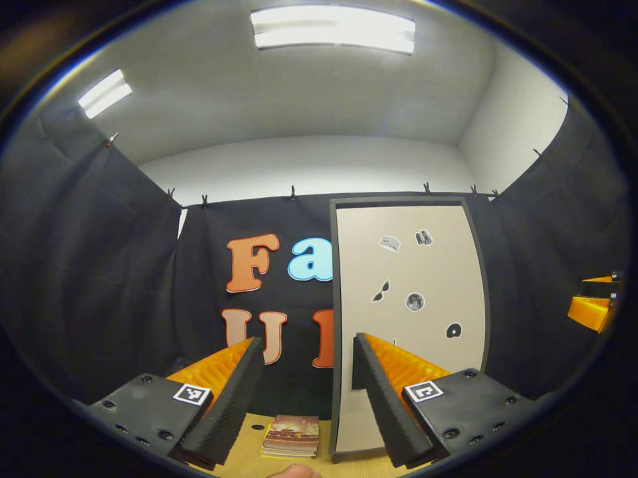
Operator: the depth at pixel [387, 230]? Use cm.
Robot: Around 49.2 cm
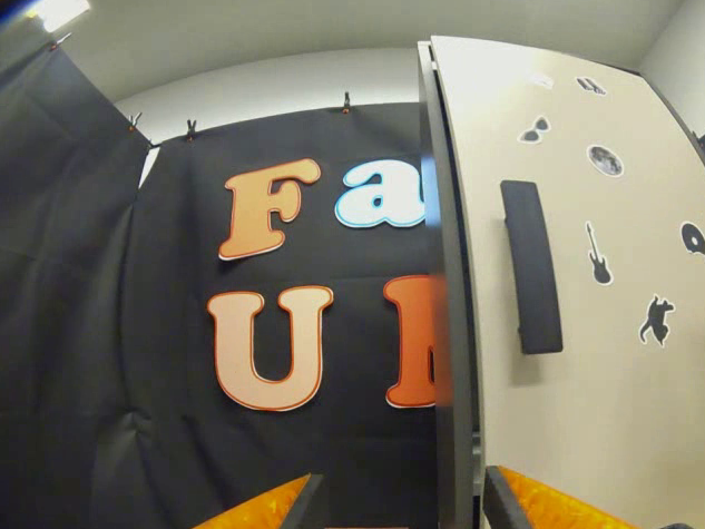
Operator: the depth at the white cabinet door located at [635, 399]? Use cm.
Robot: Around 20.9 cm
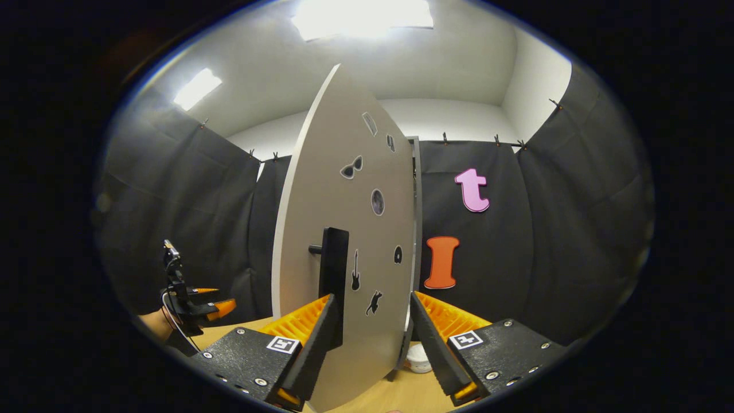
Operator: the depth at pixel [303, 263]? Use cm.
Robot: Around 14.4 cm
